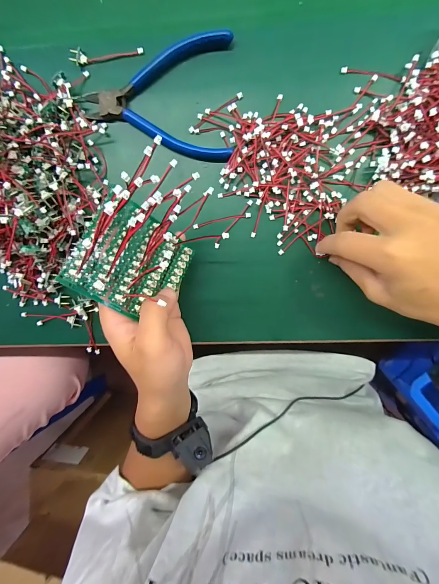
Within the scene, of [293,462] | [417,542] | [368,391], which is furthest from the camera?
[368,391]

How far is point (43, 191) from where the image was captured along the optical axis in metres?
0.255

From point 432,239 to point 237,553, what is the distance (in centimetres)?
28.3

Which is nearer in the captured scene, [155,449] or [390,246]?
[390,246]

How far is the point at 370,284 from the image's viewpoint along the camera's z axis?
223 mm

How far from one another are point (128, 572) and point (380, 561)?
20.0cm

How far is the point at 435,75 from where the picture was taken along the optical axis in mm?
236

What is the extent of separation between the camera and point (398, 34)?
0.851ft

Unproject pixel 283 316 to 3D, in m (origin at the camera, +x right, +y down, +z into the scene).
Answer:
(0.066, 0.025, 0.286)

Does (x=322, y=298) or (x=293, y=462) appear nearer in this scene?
(x=322, y=298)

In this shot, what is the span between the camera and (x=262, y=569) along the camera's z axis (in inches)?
8.45

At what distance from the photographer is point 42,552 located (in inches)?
21.98

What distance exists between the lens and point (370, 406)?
448 millimetres

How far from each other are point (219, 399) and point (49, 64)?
0.451m

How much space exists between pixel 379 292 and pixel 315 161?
0.132 meters

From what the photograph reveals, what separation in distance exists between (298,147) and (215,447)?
14.40 inches

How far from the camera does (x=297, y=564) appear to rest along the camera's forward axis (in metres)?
0.213

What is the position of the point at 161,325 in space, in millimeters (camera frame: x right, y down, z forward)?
(-43, 25, 206)

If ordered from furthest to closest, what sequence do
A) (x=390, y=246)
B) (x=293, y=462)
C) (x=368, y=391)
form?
1. (x=368, y=391)
2. (x=293, y=462)
3. (x=390, y=246)

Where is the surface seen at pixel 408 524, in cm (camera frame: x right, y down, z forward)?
(15.9, 19.7, 23.4)

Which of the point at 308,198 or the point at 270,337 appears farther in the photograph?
the point at 270,337

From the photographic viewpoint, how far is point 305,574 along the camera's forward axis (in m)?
0.205

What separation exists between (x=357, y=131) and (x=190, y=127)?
0.498 feet
